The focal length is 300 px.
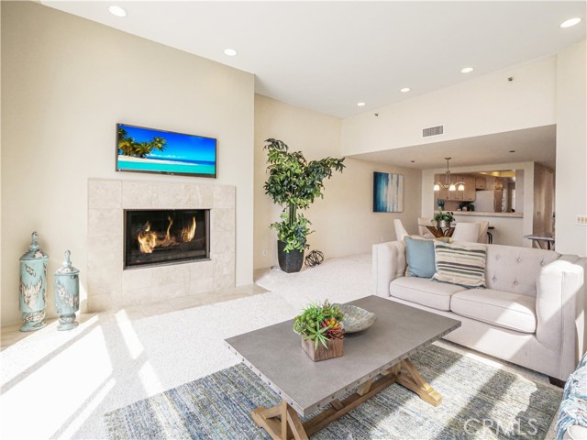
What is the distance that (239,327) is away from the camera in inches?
112

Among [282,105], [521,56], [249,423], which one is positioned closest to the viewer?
[249,423]

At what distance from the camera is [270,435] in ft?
4.98

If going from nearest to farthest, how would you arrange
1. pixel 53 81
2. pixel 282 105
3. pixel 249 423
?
1. pixel 249 423
2. pixel 53 81
3. pixel 282 105

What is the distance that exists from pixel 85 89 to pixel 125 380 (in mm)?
2912

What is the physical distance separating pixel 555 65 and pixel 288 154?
3.66 metres

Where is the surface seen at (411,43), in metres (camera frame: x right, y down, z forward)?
(1.39, -2.09, 3.51)

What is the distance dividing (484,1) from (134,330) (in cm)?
449

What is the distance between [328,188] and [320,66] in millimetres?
2719

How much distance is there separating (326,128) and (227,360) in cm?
522

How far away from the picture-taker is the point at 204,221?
4.07 metres

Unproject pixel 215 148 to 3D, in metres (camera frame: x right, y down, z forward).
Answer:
(-1.05, -0.97, 3.99)

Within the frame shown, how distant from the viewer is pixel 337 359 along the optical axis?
57.1 inches

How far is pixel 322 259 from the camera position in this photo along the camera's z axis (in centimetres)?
605

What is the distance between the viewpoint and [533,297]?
2.45 meters

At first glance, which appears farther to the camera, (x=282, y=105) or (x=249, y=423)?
(x=282, y=105)

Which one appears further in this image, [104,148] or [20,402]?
[104,148]

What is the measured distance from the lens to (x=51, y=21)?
9.71 feet

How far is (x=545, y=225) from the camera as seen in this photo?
309 inches

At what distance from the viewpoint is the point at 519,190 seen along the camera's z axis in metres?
7.27

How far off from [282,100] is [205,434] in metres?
5.15

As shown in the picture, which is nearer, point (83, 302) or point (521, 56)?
point (83, 302)

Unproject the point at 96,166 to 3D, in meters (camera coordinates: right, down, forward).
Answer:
(-2.13, -0.58, 3.22)
